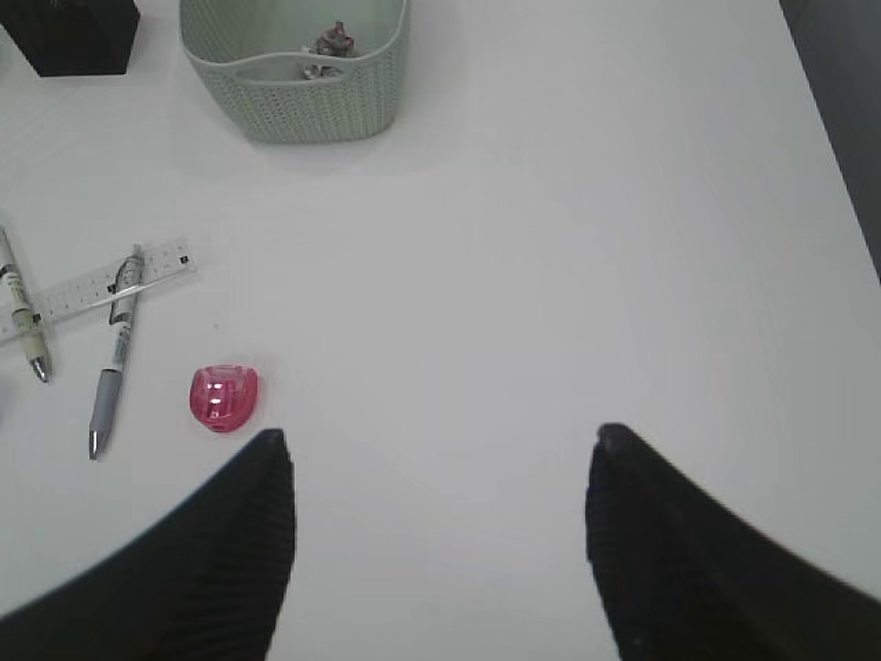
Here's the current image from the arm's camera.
Tool tip moves 20 cm along its heading. Still short of the basket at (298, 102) afterwards? Write 1 for yes and 0 for no.
1
The basket: lateral and vertical shift needed to align the TCP, in centimetres? Answer in a sentence.
Move 8.7 cm left and 0.7 cm up to align with the basket.
Is the pink sharpener found on the right side of the jaws from the camera's view? Write 1 for yes and 0 for no.
0
Straight-line distance, gripper fingertips to the ruler, in centimetres? Tell me briefly.
The gap is 41.9 cm.
remaining fingertip advance to the pink sharpener, in centimetres? Tell me briefly.
25.4 cm.
